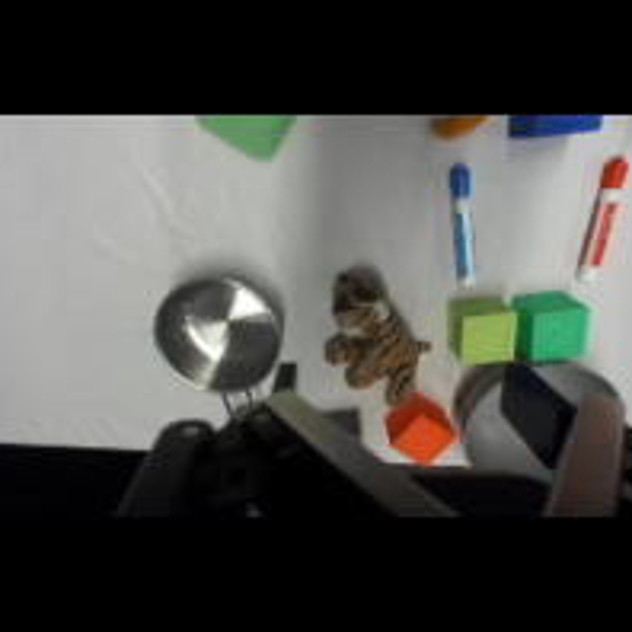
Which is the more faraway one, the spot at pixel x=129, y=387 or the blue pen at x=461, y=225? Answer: The spot at pixel x=129, y=387.
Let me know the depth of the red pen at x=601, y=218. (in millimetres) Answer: 384 millimetres.
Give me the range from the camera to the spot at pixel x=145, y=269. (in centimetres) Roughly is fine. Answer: 43 centimetres.
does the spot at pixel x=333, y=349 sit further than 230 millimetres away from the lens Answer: Yes.
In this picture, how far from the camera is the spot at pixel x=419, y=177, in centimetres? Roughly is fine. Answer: 39 centimetres.
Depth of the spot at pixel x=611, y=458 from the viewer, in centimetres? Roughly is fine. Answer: 8 centimetres.
